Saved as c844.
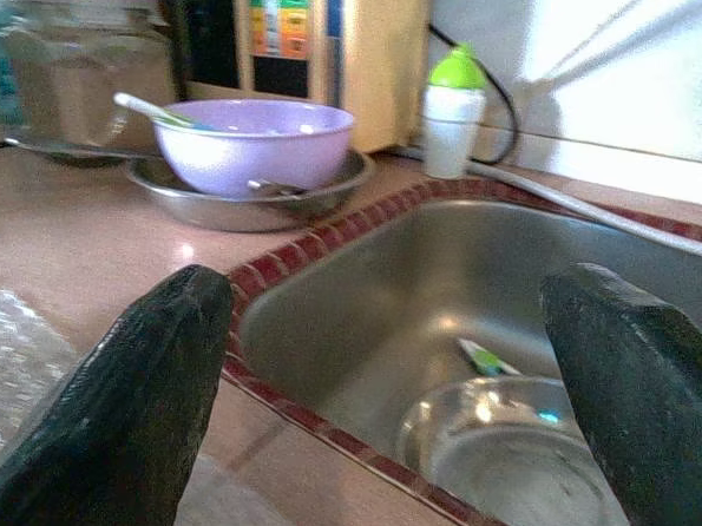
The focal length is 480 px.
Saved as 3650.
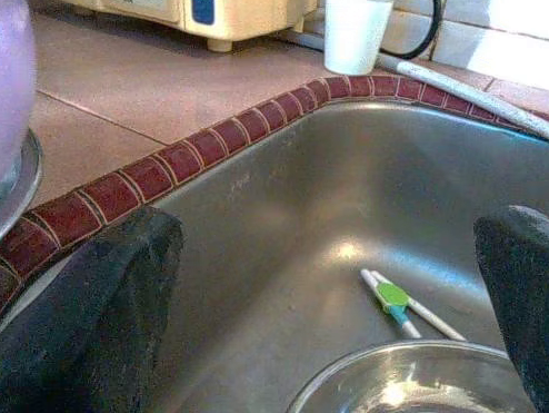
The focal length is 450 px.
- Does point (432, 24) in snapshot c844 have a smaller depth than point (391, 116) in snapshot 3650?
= nope
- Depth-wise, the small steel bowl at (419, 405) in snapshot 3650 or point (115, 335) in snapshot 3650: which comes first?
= point (115, 335) in snapshot 3650
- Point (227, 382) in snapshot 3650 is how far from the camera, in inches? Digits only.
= 10.8
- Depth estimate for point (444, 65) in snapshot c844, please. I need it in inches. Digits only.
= 15.9
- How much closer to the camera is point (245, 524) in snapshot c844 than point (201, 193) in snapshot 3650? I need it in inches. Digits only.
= 3.1
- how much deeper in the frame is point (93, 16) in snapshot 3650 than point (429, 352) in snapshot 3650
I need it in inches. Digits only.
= 6.2
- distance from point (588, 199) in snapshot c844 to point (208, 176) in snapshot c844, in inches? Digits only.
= 12.6
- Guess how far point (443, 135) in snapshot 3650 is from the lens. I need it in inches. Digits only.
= 12.3
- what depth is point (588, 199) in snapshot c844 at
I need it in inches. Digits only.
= 16.2
